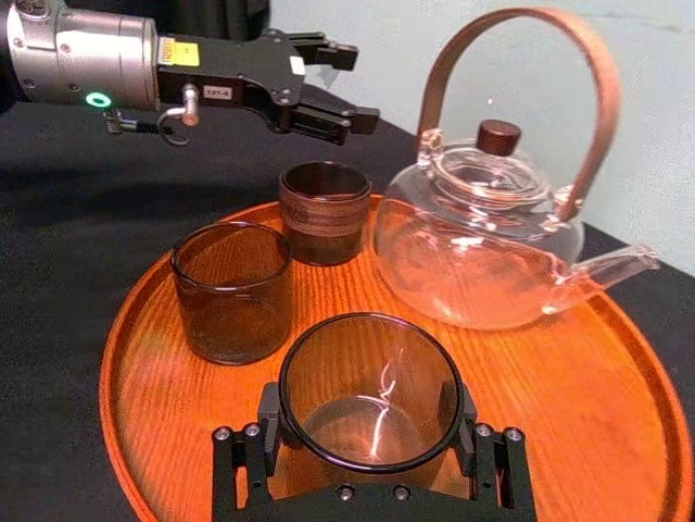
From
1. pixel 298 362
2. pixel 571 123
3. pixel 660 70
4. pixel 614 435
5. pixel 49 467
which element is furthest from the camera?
pixel 571 123

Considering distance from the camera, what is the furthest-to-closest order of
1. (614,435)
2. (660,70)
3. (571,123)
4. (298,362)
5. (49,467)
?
(571,123), (660,70), (614,435), (49,467), (298,362)

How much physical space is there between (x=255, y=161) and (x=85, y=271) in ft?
0.79

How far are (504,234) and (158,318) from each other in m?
0.23

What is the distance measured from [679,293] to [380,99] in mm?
495

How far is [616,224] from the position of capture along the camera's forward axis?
43.5 centimetres

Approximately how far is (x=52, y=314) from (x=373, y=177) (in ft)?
1.11

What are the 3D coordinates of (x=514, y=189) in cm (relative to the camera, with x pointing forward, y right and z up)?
(26.8, 10.3, 4.9)

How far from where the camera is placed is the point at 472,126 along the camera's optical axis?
548 millimetres

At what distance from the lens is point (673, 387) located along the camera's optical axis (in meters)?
0.27

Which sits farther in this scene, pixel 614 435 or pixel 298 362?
pixel 614 435

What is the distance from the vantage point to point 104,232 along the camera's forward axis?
0.36 metres

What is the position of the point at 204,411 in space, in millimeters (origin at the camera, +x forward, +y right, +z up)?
(226, -77, -76)

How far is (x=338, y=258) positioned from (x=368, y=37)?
0.49m

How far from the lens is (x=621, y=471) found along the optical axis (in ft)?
0.72

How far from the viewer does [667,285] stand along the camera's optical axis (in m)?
0.36

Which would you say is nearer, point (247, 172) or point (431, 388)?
point (431, 388)

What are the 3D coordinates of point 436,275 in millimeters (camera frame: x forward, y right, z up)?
(282, 57, -5)

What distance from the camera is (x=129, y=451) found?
20.4 cm

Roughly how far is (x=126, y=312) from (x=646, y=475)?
12.00 inches

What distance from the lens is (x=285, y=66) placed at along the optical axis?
1.020ft

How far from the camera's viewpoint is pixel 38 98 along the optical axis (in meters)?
0.27

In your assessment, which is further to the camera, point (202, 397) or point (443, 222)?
point (443, 222)
